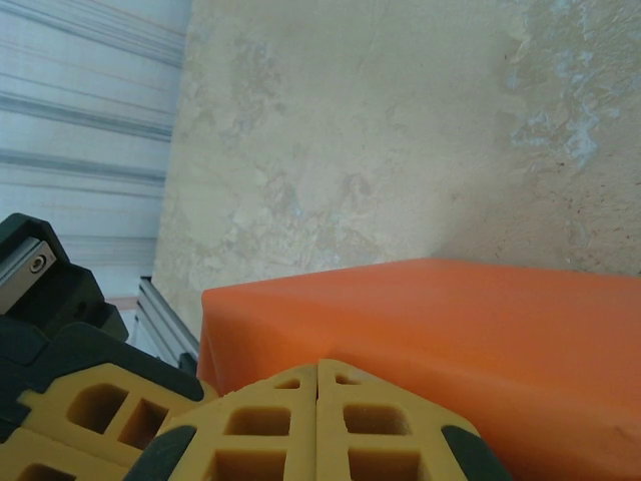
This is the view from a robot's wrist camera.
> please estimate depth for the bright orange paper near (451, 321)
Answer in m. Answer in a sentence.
The bright orange paper near (451, 321) sits about 0.104 meters away.
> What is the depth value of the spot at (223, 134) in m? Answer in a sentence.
It's 0.467 meters away.
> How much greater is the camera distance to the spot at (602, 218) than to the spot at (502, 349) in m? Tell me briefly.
0.100 meters more distance.
